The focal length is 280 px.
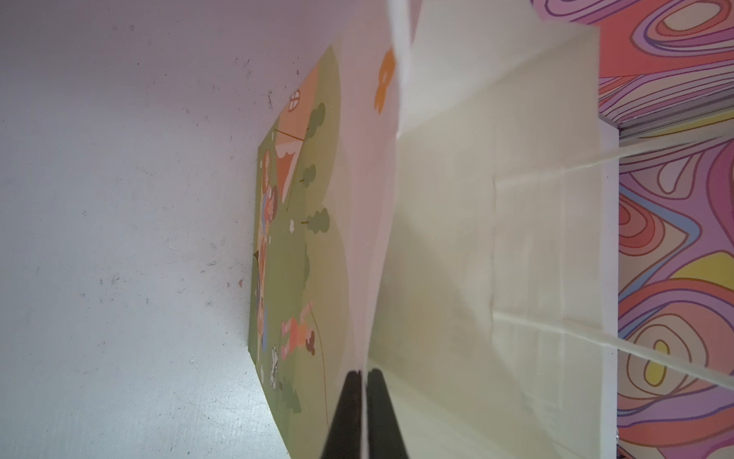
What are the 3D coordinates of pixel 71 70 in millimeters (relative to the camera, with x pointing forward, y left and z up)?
(245, 271, 136)

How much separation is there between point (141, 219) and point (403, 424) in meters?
0.288

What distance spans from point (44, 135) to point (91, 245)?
0.097 m

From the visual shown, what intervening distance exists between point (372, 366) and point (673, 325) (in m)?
0.754

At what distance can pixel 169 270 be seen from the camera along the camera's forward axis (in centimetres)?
27.0

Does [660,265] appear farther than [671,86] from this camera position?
Yes

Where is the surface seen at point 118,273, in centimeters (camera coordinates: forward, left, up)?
(25.2, 23.5, -3.8)

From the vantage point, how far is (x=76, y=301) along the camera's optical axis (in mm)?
237

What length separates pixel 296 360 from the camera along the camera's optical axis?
14.6 centimetres

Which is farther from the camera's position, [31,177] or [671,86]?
[671,86]

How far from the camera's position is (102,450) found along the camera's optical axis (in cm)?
24.0

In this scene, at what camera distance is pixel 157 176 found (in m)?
0.270

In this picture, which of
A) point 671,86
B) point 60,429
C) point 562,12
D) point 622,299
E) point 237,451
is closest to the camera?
point 60,429

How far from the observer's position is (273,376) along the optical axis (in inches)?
7.17

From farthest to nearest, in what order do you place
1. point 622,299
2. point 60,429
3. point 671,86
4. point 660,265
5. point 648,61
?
point 622,299
point 660,265
point 671,86
point 648,61
point 60,429

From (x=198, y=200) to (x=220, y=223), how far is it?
3.1cm

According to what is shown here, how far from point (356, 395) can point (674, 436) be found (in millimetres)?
889

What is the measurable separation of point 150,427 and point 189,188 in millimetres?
220

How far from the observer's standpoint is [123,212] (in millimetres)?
256

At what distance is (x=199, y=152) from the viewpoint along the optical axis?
0.288 metres

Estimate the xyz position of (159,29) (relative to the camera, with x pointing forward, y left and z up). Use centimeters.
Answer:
(27.9, 21.5, 19.3)

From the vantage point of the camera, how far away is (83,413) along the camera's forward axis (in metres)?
0.235

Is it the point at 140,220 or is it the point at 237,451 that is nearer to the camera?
the point at 140,220
